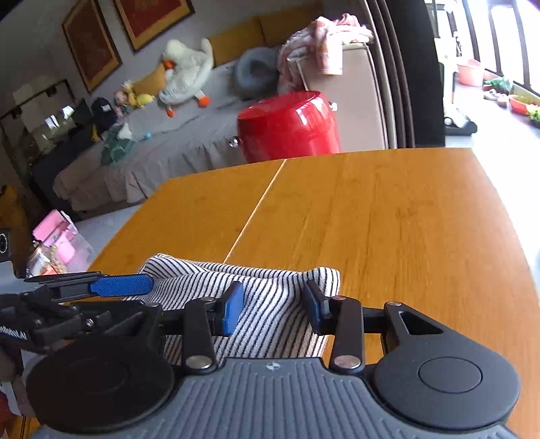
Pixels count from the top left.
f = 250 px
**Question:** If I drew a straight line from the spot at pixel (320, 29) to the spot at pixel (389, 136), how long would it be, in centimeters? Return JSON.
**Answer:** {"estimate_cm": 49.1}

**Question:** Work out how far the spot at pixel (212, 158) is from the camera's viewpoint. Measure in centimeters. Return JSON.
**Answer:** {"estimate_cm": 102.4}

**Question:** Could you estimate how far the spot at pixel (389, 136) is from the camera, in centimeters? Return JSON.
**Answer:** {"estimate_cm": 86.7}

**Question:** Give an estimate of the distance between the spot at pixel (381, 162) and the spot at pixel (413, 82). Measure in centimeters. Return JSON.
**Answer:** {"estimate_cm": 109.7}

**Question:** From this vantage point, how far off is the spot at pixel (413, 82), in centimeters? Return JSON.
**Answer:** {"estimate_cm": 95.1}

